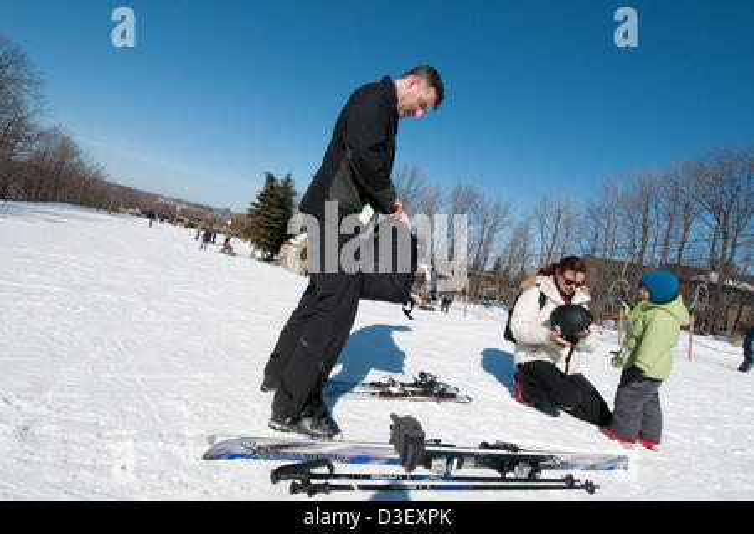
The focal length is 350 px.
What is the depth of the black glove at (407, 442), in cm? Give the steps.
Edges: (408, 415), (406, 471)
Physical span ~ 27.8 cm
Span in pixels = sqrt((408 - 406)**2 + (471 - 415)**2) = 56 px
Distance from the camera = focal length * physical span / span in pixels = 350 * 27.8 / 56 = 173.8 cm
